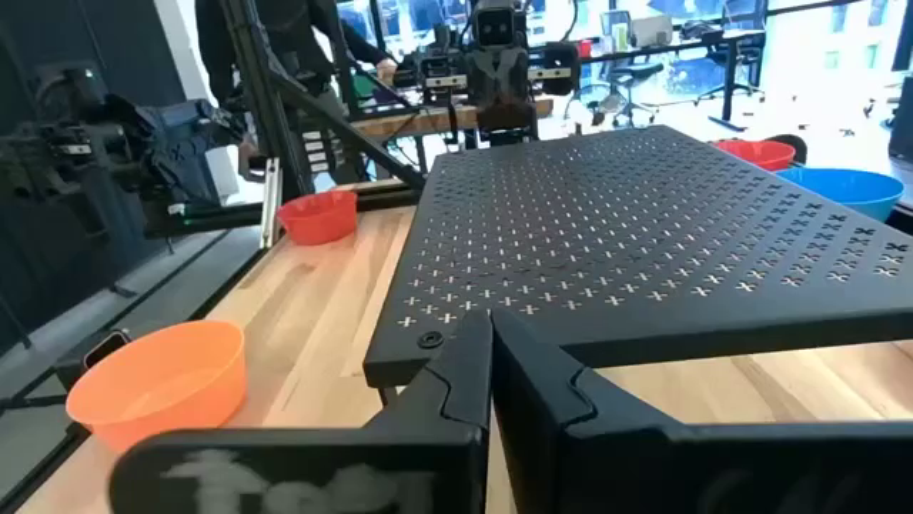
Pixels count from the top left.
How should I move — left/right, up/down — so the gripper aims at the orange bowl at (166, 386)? Lining the jaws up with the orange bowl at (166, 386) requires a translation of 0.254 m left and 0.184 m down.
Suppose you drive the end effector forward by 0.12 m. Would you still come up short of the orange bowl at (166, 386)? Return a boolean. true
